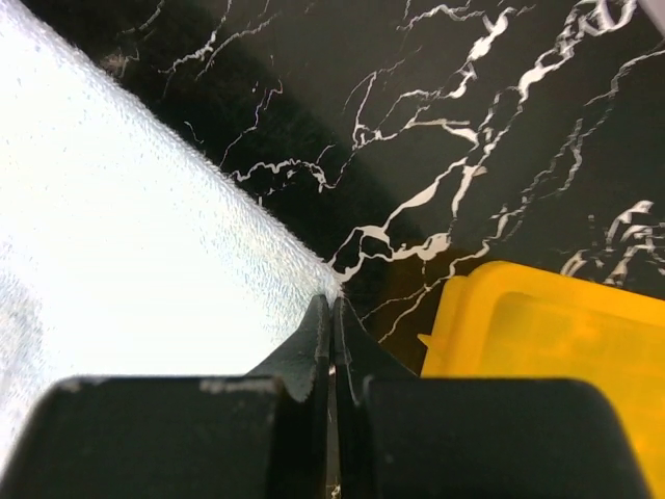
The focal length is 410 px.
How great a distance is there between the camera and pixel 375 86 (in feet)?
0.705

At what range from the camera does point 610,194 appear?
0.242 meters

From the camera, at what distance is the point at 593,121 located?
0.235 meters

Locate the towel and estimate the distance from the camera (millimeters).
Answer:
[135, 239], 186 millimeters

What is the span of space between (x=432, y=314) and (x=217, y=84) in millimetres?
169

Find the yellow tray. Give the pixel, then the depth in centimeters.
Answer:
(561, 352), 24.6 centimeters

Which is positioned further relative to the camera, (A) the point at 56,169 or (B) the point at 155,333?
(B) the point at 155,333

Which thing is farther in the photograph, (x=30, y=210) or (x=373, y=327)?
(x=373, y=327)

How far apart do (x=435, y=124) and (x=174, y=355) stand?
183 millimetres

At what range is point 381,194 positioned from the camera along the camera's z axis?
0.729 feet

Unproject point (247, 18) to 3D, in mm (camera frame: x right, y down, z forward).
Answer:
(-44, -118, 202)

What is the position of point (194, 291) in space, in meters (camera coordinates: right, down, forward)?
(-0.066, 0.018, 0.190)

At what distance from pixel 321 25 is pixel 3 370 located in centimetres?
23.6

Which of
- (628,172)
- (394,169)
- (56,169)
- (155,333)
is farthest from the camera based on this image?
(628,172)

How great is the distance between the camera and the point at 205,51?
0.201 m

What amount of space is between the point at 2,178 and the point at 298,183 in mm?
134

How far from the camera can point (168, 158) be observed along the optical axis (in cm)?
17.3

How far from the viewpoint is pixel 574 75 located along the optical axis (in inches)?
9.05

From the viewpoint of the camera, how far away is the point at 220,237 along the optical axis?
0.181 m
